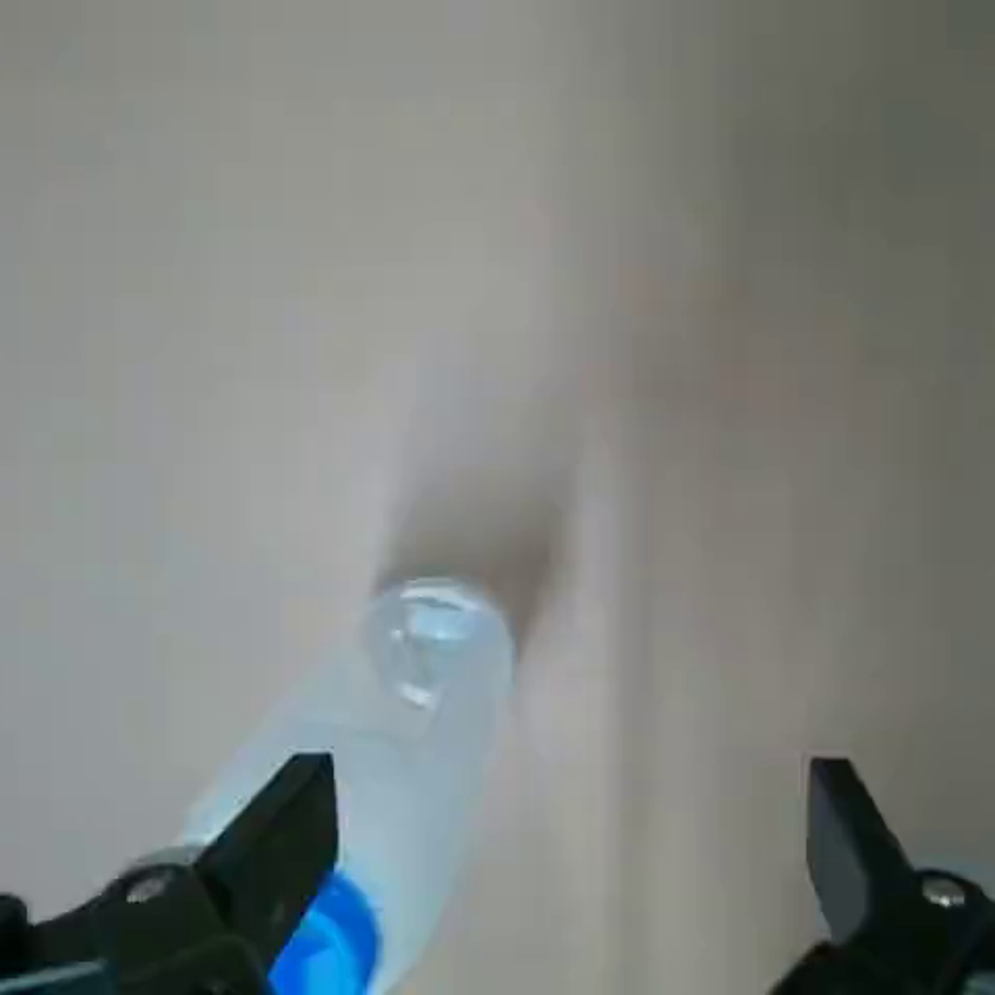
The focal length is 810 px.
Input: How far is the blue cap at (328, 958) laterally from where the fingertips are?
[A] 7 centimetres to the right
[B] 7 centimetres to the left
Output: B
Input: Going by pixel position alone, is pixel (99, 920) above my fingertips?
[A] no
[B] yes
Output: A
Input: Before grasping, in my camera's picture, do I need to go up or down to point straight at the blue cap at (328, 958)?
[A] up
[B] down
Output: B
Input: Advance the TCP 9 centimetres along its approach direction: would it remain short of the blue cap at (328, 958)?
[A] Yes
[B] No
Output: B
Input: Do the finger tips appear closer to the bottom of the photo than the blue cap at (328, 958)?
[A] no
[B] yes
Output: A
